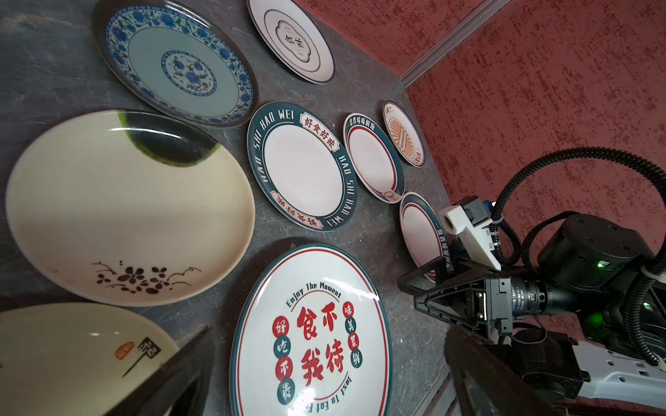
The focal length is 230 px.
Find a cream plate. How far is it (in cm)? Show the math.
Location: (130, 202)
Endpoints: (123, 305), (136, 111)
Size in pixels = √((136 − 123)² + (305 − 111)²) = 194 px
Actual size ≈ 14.4 cm
Distance = focal length × actual size / size in pixels = 230 × 14.4 / 194 = 17.1 cm
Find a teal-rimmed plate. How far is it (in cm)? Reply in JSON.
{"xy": [299, 156], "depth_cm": 32.9}
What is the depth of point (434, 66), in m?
0.81
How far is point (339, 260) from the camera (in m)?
0.29
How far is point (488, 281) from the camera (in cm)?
24.6
